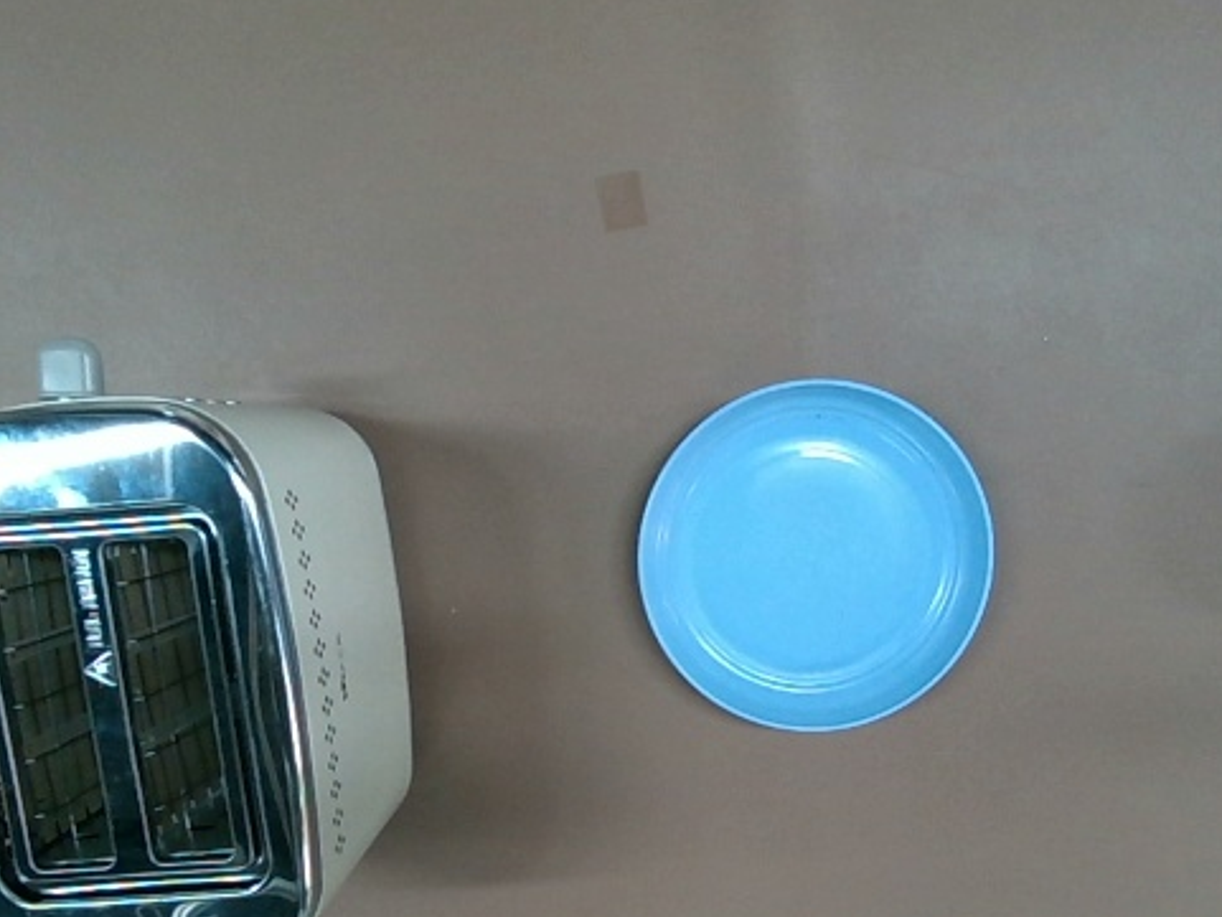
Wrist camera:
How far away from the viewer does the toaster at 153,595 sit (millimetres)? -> 414 mm.
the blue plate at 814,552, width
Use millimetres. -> 199 mm.
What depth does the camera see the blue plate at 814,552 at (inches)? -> 22.3 in.
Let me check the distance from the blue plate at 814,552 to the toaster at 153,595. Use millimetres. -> 340 mm.
